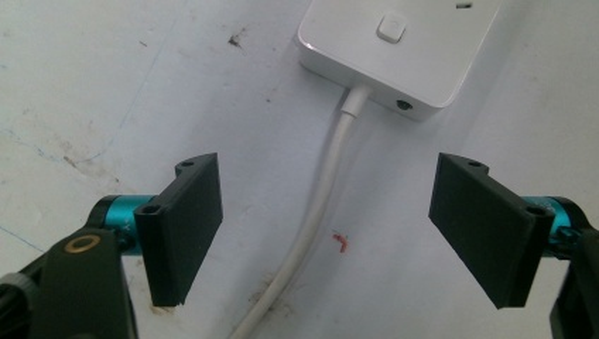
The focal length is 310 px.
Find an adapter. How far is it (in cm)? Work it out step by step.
Location: (397, 45)
Edges: (301, 60), (472, 60)
Size in the image = 472 - 301 = 171 px
Actual size ≈ 8.6 cm
Distance from the camera = focal length * actual size / size in the image = 310 * 8.6 / 171 = 15.6 cm
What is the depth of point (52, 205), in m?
0.186
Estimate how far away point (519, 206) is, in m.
0.072
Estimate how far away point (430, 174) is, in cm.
17.4
